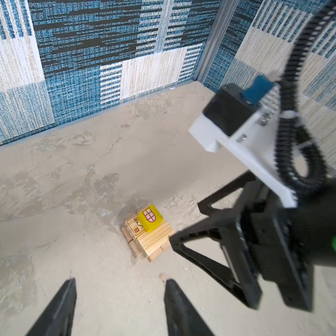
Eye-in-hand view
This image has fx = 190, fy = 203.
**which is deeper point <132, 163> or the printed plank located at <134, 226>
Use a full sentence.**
In this photo, of point <132, 163> and the printed plank located at <134, 226>, the more distant one is point <132, 163>.

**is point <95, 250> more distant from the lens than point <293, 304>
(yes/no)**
yes

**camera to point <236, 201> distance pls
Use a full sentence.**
Measured from the camera, point <236, 201> is 16.9 centimeters away.

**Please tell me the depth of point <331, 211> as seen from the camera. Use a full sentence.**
The camera depth at point <331, 211> is 14.7 centimeters.

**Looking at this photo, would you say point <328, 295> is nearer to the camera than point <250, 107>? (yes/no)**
no

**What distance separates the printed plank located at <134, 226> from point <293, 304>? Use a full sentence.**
The distance from the printed plank located at <134, 226> to point <293, 304> is 20.3 centimeters.

